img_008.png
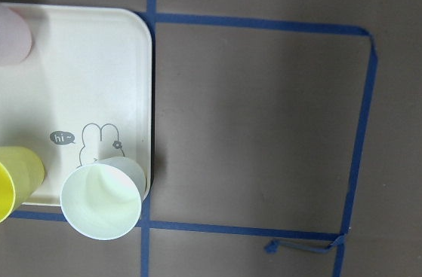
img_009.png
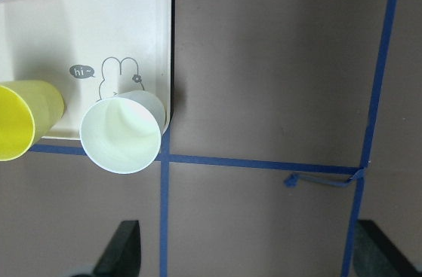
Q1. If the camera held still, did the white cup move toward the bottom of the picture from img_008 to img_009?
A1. no

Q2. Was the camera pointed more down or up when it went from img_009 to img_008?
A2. up

